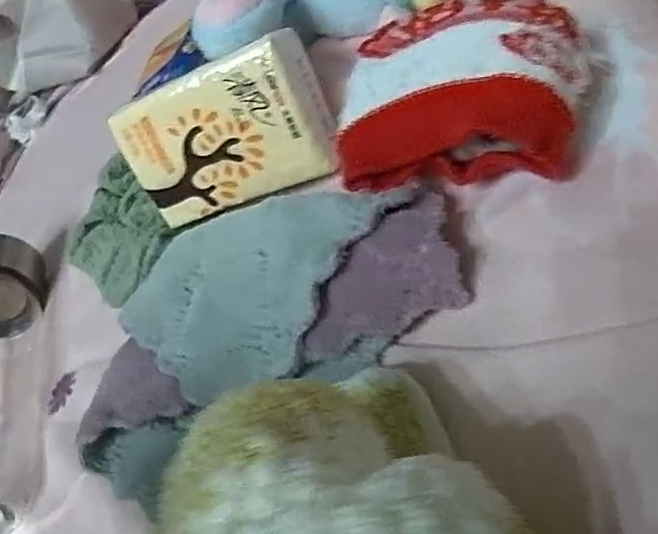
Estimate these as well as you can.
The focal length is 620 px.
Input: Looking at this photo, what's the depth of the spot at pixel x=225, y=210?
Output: approximately 9.1 inches
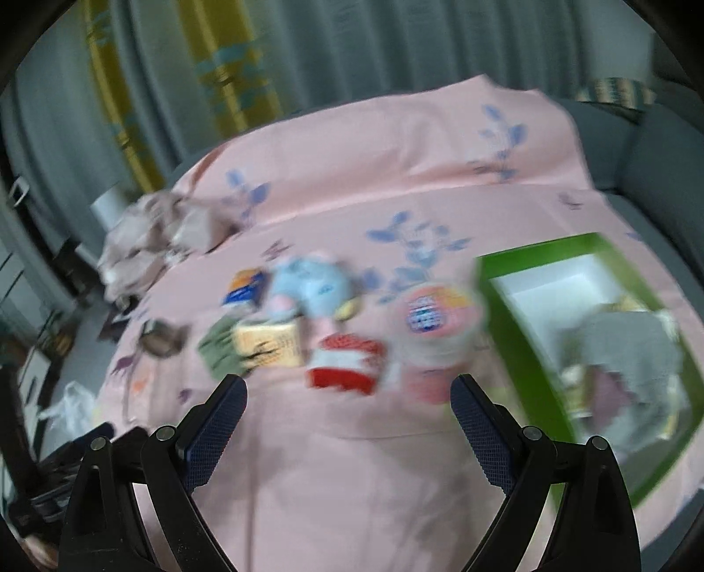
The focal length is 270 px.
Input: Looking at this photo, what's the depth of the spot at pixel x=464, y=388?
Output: approximately 3.7 inches
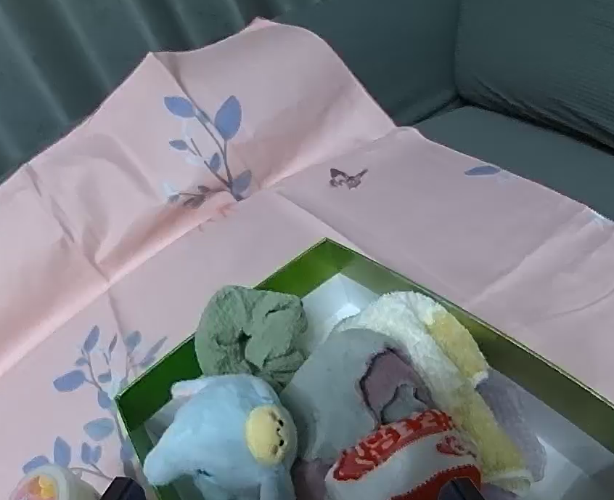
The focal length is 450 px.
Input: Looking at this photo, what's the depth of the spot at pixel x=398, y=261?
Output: approximately 16.7 inches
